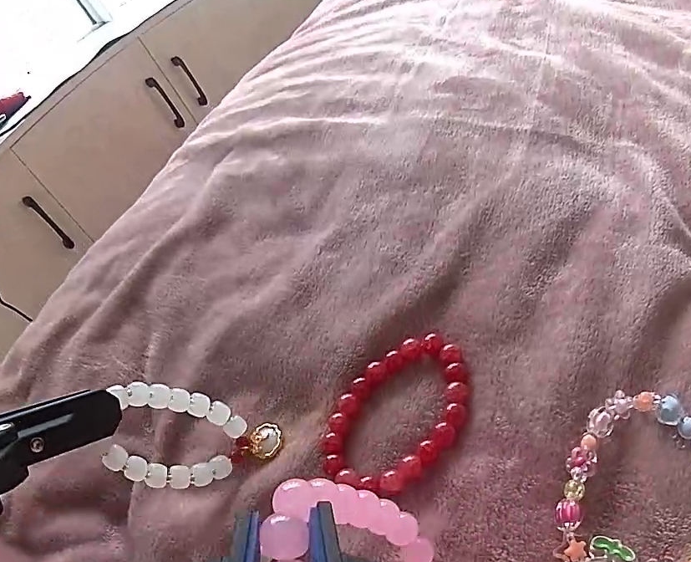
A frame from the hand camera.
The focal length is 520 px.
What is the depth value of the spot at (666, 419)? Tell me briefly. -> In this image, the depth of the spot at (666, 419) is roughly 16.5 cm.
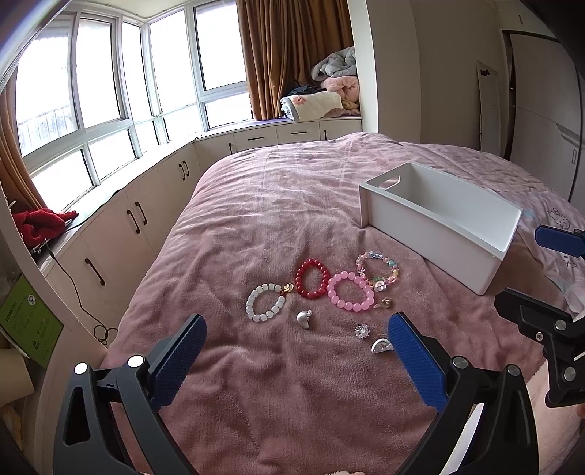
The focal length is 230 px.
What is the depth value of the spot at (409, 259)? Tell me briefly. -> In this image, the depth of the spot at (409, 259) is roughly 35.9 cm.
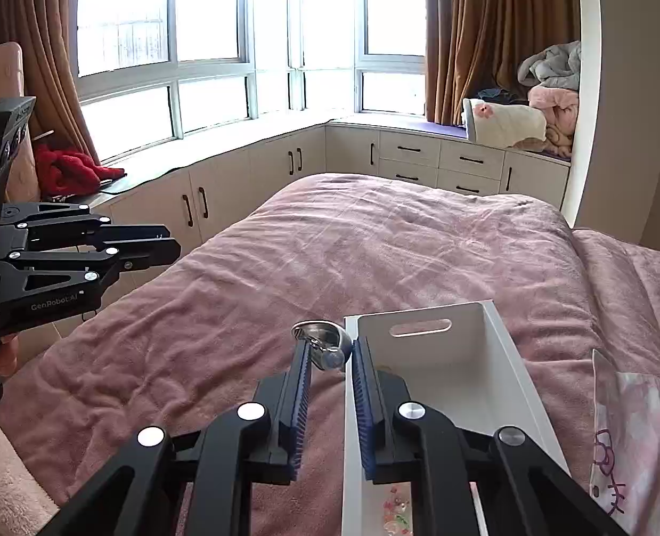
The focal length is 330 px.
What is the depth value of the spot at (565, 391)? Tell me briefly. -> In this image, the depth of the spot at (565, 391) is roughly 30.7 cm.
